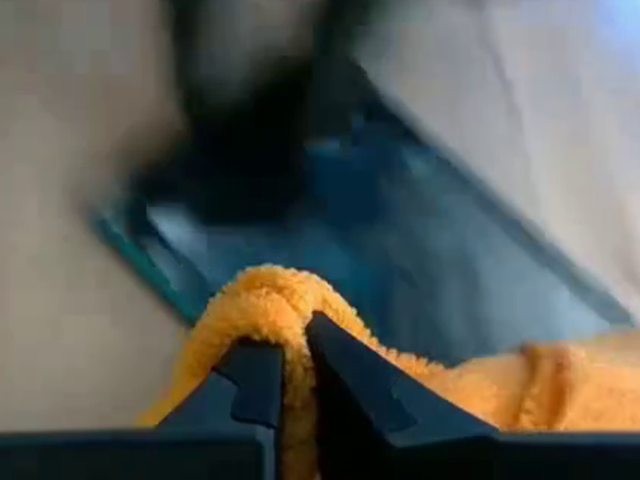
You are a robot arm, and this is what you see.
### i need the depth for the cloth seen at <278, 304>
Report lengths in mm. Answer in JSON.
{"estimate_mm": 89}

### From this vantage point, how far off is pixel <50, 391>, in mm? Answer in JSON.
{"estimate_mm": 114}

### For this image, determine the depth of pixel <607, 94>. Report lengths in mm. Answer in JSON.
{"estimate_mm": 253}

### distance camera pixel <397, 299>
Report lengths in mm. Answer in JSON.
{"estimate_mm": 161}

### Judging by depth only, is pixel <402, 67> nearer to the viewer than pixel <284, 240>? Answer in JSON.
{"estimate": false}

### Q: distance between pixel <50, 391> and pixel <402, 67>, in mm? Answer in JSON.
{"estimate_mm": 178}

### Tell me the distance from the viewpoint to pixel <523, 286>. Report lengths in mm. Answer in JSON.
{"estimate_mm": 184}

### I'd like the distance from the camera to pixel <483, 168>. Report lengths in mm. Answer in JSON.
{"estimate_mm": 202}

